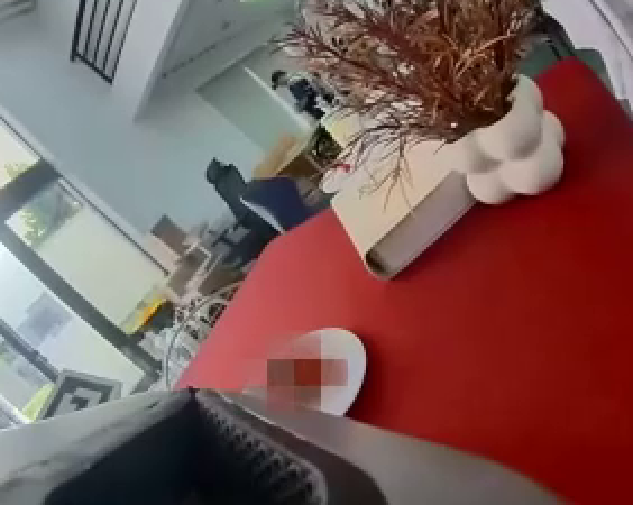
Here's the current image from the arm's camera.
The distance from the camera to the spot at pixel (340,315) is 40 cm.
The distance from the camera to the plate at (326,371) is 33 cm.
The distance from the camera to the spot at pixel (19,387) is 227 cm.
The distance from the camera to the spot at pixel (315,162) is 417 cm.
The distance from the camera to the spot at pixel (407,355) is 29 cm.
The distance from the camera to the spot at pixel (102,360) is 288 cm.
